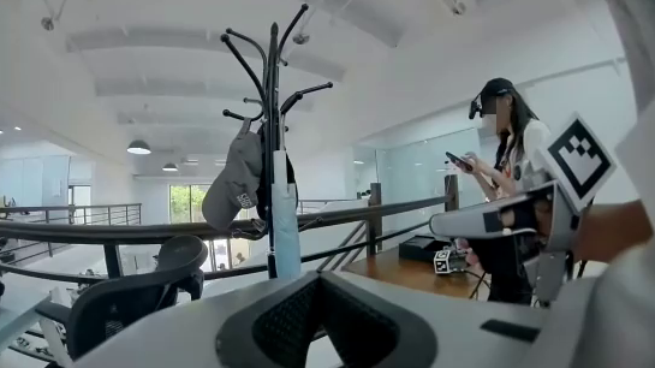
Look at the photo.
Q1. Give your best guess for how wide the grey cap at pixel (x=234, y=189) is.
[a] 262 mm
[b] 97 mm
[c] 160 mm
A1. [b]

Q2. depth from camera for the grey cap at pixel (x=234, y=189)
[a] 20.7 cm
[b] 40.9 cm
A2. [b]

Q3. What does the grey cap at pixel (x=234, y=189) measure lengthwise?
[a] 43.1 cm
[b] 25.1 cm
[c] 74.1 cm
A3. [b]

